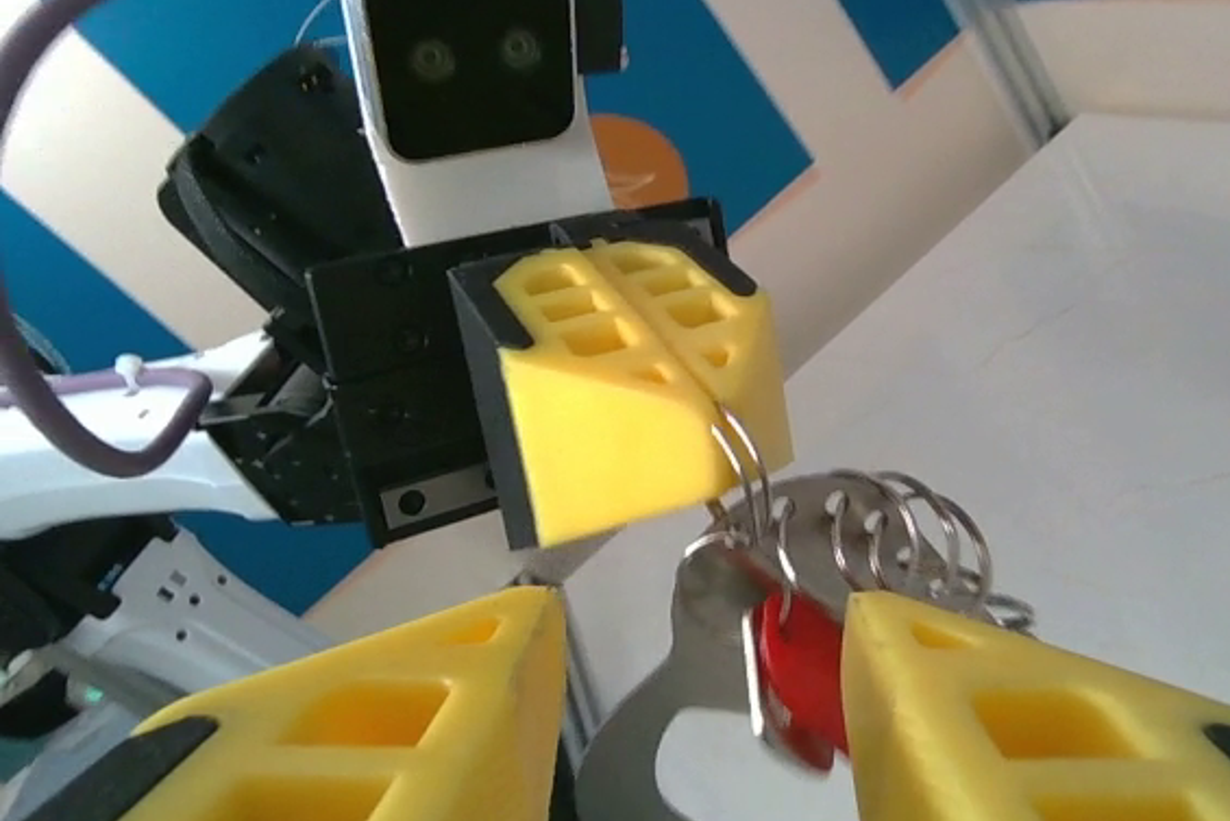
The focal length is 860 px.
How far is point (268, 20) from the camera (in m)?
0.668
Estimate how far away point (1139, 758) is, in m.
0.061
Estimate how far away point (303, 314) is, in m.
0.268
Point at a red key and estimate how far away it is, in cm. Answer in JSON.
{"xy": [800, 650], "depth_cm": 13.3}
